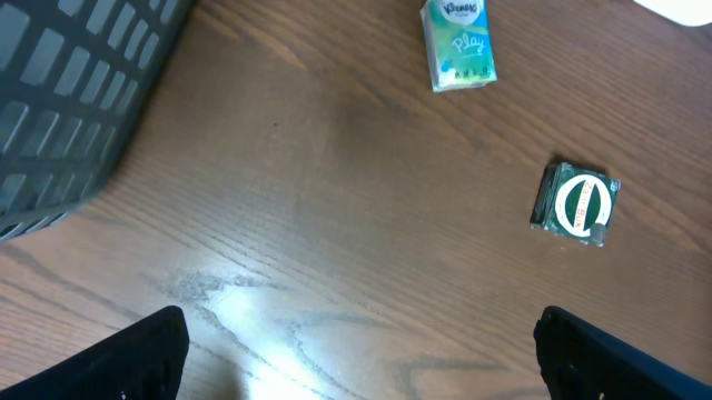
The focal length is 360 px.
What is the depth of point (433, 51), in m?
0.304
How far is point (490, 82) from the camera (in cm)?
33.7
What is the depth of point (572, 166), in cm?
32.8
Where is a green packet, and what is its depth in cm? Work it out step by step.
Pixel: (456, 27)
Endpoints: (426, 47), (488, 38)
Apparent size = √((488 − 426)² + (47 − 38)²) = 63 px
Real size ≈ 5.1 cm
Depth = focal length × real size ÷ apparent size = 360 × 5.1 ÷ 63 = 29.1 cm
